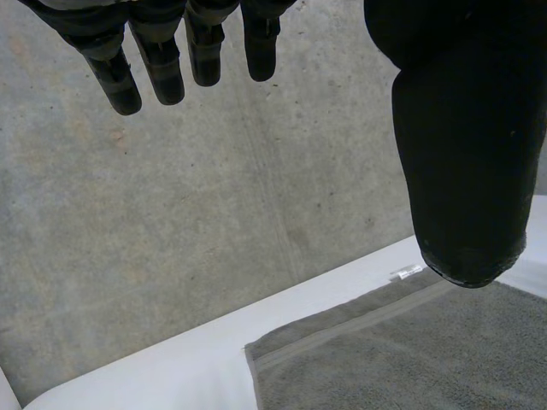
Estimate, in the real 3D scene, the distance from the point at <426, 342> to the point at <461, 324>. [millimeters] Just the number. 58
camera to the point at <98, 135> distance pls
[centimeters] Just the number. 60.6
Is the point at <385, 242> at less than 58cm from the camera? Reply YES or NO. NO.
